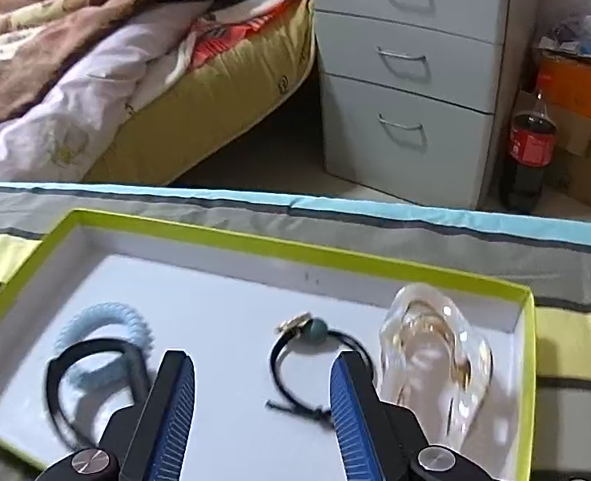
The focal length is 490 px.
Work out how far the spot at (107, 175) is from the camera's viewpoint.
28.2 inches
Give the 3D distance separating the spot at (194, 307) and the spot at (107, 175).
20.4 inches
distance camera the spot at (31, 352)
9.9 inches
